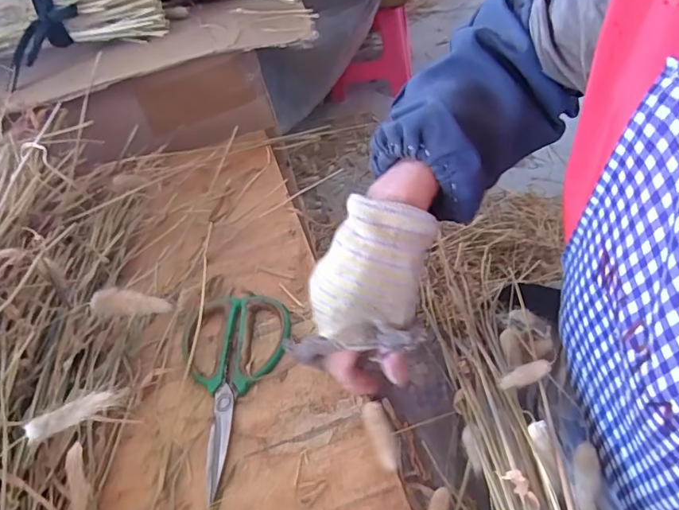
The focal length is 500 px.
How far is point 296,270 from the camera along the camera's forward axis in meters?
0.46

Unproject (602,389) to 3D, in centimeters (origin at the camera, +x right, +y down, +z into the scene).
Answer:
(14.3, 7.3, 26.8)

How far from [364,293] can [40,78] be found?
20.04 inches

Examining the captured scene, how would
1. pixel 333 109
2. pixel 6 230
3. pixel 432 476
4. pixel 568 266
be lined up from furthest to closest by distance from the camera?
1. pixel 333 109
2. pixel 6 230
3. pixel 432 476
4. pixel 568 266

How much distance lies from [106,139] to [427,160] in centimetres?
42.4

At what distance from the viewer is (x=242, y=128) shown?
0.67 metres

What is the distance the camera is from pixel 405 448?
35.7 cm

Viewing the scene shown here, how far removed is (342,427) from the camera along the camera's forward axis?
0.35 meters

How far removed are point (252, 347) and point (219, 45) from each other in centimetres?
35.6

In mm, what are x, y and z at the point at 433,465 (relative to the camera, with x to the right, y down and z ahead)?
(66, 148, 351)

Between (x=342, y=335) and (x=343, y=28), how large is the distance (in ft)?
3.88

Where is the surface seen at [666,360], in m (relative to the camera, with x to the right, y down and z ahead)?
(0.128, 0.041, 0.193)

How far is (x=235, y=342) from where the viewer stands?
0.41 m

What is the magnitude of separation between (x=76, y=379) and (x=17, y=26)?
42.9cm

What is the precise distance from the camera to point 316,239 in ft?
3.87

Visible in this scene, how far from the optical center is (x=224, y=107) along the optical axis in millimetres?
647

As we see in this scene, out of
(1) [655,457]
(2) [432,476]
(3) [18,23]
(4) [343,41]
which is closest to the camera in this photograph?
(1) [655,457]

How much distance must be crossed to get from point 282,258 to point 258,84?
0.945 ft

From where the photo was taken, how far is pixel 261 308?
0.43 meters

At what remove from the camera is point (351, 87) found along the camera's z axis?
5.267ft

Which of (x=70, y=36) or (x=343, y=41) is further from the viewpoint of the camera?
(x=343, y=41)

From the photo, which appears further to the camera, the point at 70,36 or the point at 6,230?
the point at 70,36

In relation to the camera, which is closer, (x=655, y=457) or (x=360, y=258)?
(x=655, y=457)
